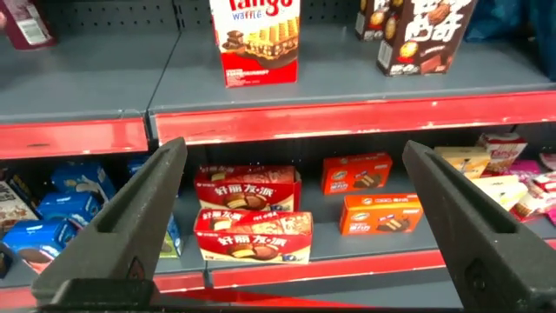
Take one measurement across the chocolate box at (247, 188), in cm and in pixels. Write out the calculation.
Physical size ≈ 24.4 cm
Edge pixels: (195, 188), (300, 188)
Size in the image = 300 − 195 = 105 px
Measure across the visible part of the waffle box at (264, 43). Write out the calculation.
Physical size ≈ 10.3 cm
Edge pixels: (216, 43), (298, 43)
Size in the image = 298 − 216 = 82 px
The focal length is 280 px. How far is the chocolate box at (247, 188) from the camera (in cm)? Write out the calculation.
Depth = focal length × physical size ÷ size in the image = 280 × 24.4 ÷ 105 = 65.1 cm
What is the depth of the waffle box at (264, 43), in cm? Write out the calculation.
Depth = focal length × physical size ÷ size in the image = 280 × 10.3 ÷ 82 = 35.2 cm
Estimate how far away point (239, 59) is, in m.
0.364
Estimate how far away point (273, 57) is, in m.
0.367
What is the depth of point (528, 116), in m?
0.365
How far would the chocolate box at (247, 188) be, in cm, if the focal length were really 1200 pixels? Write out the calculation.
Depth = focal length × physical size ÷ size in the image = 1200 × 24.4 ÷ 105 = 278.9 cm
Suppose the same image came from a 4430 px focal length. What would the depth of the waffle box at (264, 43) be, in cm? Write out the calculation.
Depth = focal length × physical size ÷ size in the image = 4430 × 10.3 ÷ 82 = 556.5 cm
